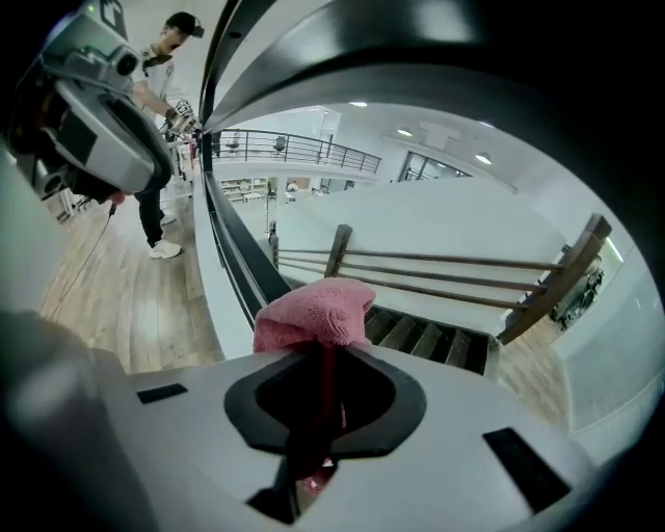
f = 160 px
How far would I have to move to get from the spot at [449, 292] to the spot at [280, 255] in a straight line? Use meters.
3.76 metres
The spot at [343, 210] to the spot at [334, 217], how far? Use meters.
0.21 metres
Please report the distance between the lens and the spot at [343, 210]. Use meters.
2.09 metres
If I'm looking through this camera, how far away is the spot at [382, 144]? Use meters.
6.72 metres
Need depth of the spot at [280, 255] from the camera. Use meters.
4.09 metres
